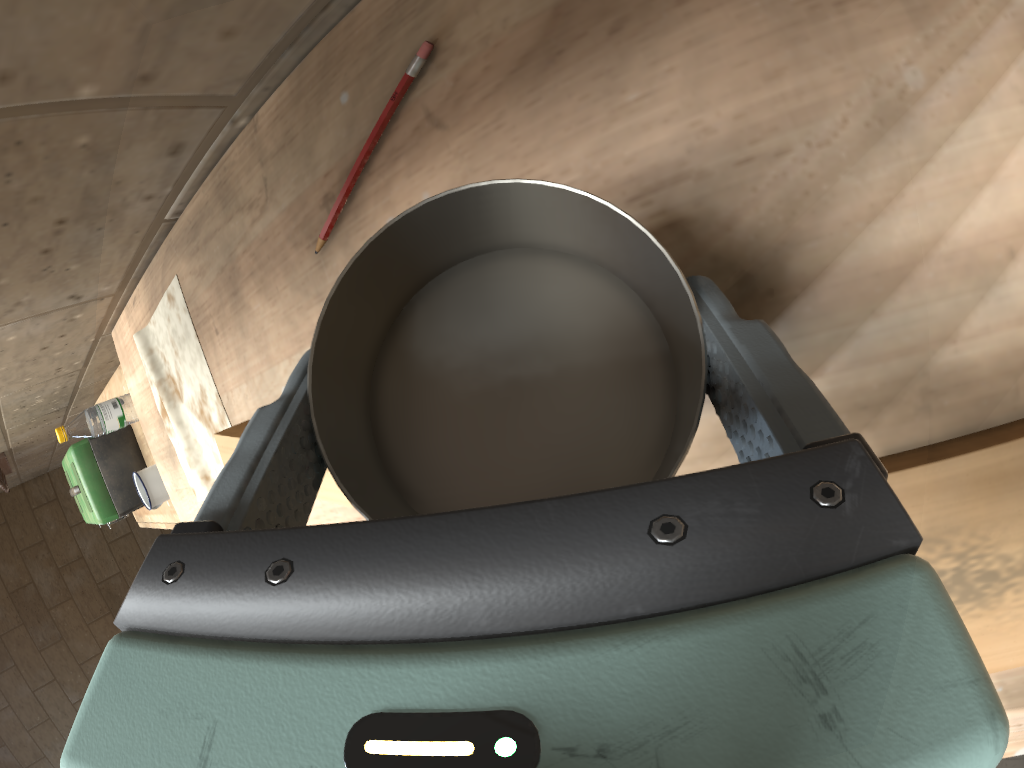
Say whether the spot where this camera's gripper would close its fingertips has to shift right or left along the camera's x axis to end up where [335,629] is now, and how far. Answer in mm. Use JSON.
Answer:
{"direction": "left", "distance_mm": 19}

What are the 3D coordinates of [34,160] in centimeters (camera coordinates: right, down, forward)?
(-35.8, -16.7, 25.9)

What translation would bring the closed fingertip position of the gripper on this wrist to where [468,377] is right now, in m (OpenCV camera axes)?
(-0.012, 0.011, 0.014)

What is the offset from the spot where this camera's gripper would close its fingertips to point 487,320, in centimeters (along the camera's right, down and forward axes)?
(-0.6, -0.7, 1.7)

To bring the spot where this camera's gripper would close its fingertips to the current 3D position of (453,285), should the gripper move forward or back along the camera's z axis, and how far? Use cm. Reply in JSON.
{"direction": "forward", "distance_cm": 2.2}

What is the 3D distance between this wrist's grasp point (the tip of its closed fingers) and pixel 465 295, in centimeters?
2.9

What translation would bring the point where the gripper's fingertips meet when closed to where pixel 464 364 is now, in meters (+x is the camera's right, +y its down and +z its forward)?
(-0.013, 0.007, 0.015)

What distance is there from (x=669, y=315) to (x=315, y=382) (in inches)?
3.89

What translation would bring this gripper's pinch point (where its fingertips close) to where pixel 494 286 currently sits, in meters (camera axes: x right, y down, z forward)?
(-0.004, -0.019, 0.020)

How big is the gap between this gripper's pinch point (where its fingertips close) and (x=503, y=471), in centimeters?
3.9

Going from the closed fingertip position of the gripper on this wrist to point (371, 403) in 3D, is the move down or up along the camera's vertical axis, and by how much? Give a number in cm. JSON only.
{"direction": "down", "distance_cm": 1.9}

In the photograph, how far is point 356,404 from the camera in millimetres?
159

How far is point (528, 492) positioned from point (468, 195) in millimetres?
87

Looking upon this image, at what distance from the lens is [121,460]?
1033 millimetres

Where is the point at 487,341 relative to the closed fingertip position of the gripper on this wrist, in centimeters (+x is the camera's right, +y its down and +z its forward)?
(-0.6, -0.1, 1.6)

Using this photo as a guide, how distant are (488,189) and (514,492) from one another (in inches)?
3.44

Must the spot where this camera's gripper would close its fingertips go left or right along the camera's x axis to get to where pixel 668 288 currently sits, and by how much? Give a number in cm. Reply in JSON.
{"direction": "right", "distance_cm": 4.3}

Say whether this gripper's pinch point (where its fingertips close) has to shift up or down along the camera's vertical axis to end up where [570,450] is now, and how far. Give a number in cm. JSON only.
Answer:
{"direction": "down", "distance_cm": 3.3}

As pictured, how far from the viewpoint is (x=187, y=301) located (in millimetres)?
524

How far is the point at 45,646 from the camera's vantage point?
234.4cm
